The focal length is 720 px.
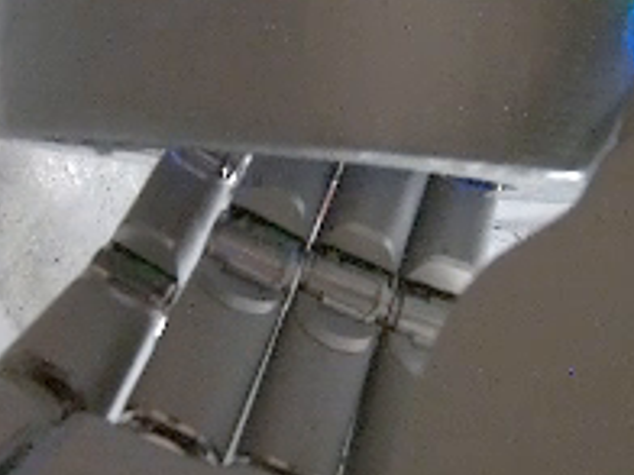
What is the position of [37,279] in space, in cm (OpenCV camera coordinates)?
(-27.5, 4.0, 70.3)

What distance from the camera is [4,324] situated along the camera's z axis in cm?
65.9

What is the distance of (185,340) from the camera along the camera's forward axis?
0.352ft

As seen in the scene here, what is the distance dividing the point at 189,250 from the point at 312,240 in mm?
21

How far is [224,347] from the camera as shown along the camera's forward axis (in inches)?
4.25

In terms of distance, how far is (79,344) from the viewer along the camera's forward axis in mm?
104

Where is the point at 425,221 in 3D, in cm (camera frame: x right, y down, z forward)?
(1.9, -0.2, 12.8)

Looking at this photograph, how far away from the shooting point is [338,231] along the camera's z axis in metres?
0.122

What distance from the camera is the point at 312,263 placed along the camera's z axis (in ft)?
0.394

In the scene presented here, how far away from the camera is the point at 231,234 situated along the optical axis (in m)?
0.118

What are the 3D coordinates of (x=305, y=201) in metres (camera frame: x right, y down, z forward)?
(-0.002, -0.005, 0.122)

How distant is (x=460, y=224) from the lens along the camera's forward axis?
12.8cm

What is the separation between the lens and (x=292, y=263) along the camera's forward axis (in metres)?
0.119
